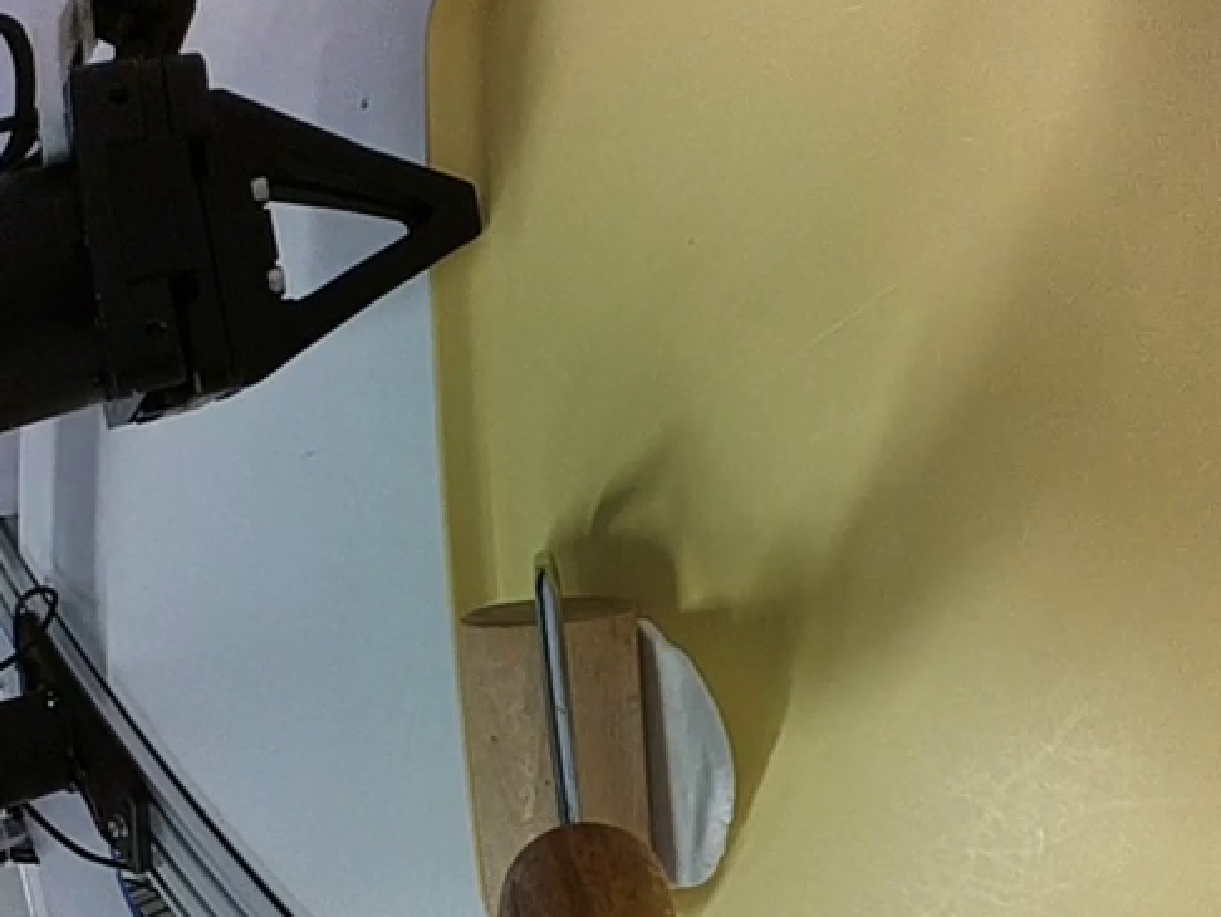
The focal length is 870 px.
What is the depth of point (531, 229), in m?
0.202
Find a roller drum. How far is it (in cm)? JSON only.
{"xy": [606, 737], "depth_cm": 18.0}
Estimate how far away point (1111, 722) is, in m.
0.144
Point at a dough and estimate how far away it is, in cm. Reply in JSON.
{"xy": [697, 759], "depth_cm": 18.5}
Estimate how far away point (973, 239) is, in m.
0.144
